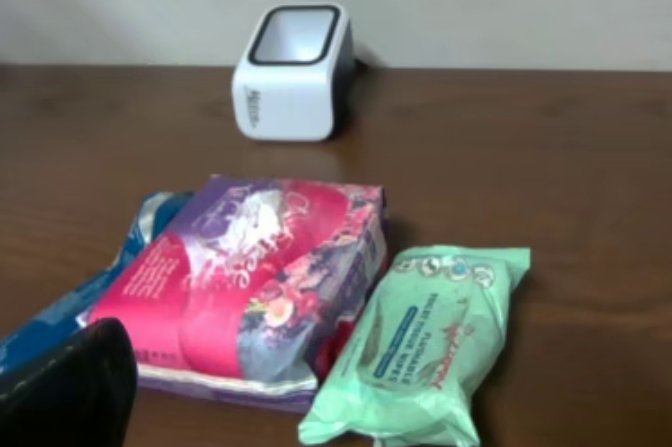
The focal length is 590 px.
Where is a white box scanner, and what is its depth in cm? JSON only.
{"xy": [299, 63], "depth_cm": 47.9}
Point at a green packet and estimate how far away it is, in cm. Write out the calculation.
Position in the image: (423, 349)
Edge pixels: (354, 329), (489, 367)
Size in the image = √((489 - 354)² + (367 - 329)²) = 140 px
Actual size ≈ 6.6 cm
Depth = focal length · actual size / size in the image = 590 · 6.6 / 140 = 27.8 cm
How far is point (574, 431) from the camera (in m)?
0.261
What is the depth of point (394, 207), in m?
0.414
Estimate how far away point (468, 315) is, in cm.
28.4
